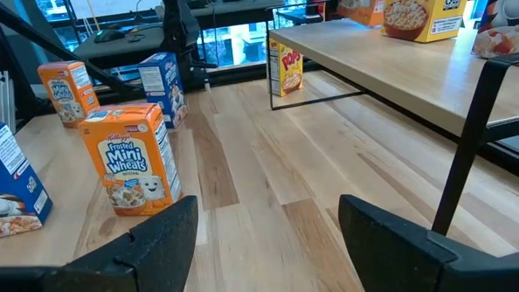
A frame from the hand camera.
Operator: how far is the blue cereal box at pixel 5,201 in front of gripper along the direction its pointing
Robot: 17 cm forward.
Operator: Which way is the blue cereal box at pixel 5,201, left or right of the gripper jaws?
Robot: Left, as far as I can tell.
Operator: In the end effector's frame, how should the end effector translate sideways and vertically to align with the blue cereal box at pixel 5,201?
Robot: Go 27 cm left and 10 cm down.
